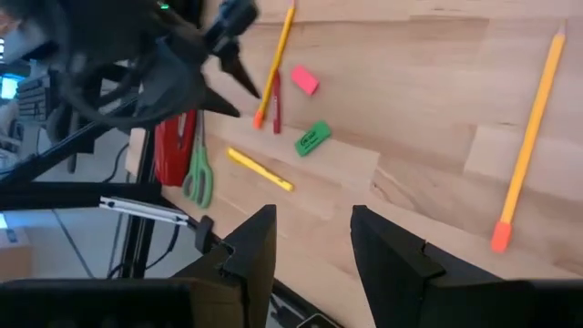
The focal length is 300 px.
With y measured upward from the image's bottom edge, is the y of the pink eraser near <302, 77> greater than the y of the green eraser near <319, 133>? Yes
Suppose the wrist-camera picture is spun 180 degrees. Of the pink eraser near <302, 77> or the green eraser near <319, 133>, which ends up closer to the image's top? The green eraser
